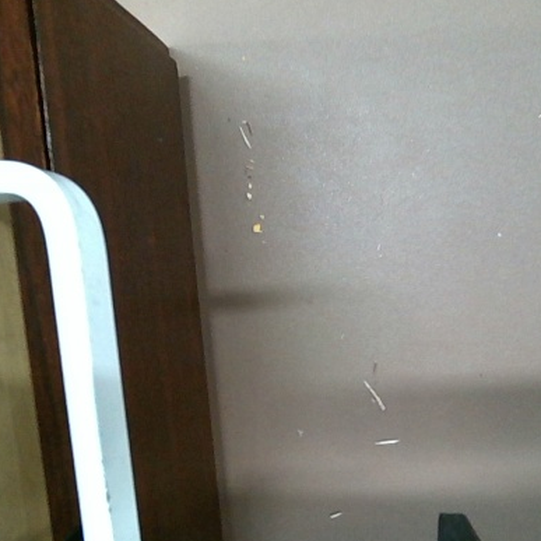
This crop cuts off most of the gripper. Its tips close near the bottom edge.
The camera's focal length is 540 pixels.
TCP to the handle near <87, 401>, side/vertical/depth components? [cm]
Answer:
4.1 left, then 4.7 up, then 3.7 back
